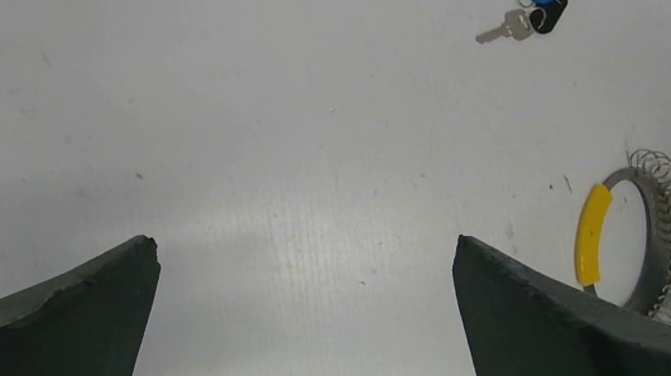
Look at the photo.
Rotating the picture 90 degrees counterclockwise, which would sit farther right, the yellow segment or the small silver key at pixel (517, 28)?
the yellow segment
On which side should I place a label so it sits over the yellow segment, right or left?
right
Would it be wrong to say the gripper is to the right of the yellow segment in the wrist camera image?
yes
In the camera's view, would moving the gripper a little to the right bring it sideways nearer to the small silver key at pixel (517, 28)?
yes
